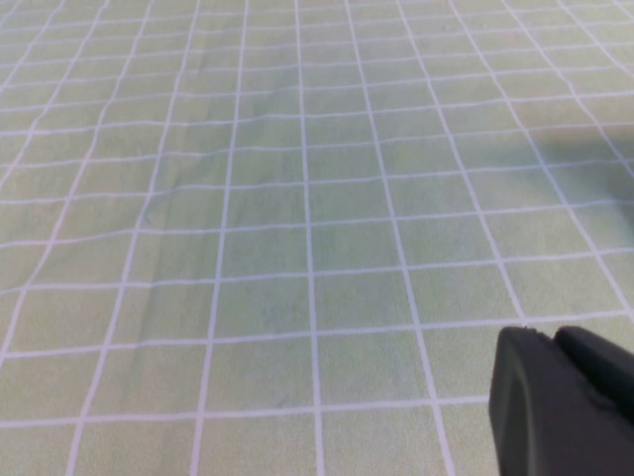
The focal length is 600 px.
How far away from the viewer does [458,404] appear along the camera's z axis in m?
0.249

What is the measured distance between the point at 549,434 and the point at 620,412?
22 millimetres

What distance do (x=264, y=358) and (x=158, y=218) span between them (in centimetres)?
12.3

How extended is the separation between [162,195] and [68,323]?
0.338 feet

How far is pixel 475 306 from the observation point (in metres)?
0.288

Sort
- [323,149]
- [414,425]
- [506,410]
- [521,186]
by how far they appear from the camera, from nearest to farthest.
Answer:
1. [506,410]
2. [414,425]
3. [521,186]
4. [323,149]

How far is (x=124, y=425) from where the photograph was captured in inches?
9.85

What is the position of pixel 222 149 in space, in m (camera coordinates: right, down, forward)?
(-0.060, -0.065, 0.398)

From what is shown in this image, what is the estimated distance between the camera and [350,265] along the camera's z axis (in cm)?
31.3

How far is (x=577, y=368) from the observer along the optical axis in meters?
0.097

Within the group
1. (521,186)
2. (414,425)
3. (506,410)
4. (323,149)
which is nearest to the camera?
(506,410)

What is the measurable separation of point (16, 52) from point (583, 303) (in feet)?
1.617

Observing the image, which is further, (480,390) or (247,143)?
(247,143)

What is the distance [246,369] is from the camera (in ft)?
0.879

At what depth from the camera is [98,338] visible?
285 mm

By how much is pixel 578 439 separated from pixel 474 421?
184 millimetres

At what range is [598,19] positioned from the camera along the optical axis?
20.41 inches

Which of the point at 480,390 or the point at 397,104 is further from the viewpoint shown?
the point at 397,104

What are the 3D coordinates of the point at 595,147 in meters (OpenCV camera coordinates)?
(0.178, -0.062, 0.379)

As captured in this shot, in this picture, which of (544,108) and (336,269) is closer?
(336,269)

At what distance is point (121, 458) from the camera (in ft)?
0.785

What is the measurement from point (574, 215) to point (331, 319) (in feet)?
0.498

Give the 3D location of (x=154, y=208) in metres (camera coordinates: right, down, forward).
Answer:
(-0.094, -0.022, 0.355)
